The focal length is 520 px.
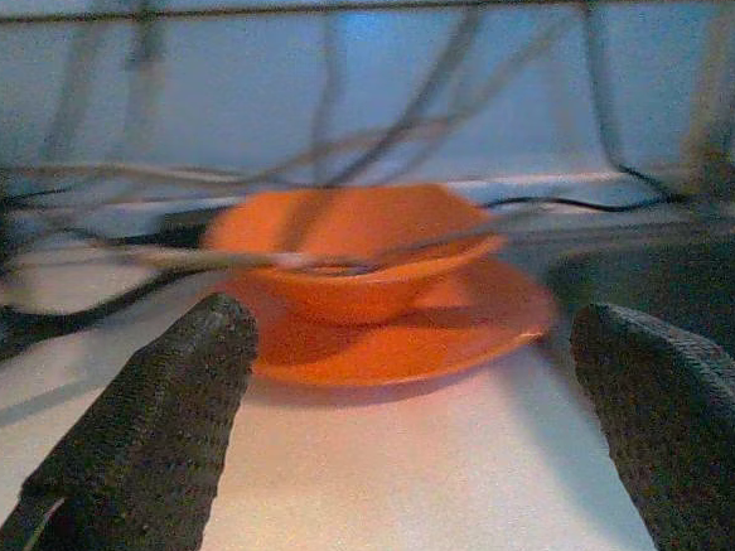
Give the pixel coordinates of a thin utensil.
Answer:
[305, 257]

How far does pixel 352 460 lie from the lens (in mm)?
234

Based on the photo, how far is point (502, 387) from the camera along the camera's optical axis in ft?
0.918

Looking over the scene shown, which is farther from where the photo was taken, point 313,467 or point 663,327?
point 313,467

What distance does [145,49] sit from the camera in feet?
1.457

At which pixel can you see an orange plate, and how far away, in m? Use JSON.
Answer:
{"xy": [468, 336], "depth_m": 0.313}

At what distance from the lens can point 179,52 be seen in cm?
44.7

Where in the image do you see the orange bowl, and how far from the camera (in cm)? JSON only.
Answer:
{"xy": [348, 252], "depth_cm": 38.7}

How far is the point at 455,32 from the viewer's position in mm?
450

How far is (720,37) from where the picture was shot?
1.591 ft

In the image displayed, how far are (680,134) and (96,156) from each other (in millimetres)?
585

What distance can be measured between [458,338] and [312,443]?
0.371 ft

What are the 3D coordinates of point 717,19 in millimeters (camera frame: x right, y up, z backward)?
(329, 241, -477)

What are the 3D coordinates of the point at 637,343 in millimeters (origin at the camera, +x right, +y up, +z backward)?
(42, -11, -79)

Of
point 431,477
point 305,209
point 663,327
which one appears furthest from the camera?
point 305,209

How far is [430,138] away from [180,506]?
0.467 meters

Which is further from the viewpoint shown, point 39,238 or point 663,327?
point 39,238

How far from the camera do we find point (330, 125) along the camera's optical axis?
0.479 m

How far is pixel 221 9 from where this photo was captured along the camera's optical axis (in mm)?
434

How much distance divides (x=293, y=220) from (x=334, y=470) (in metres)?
0.217
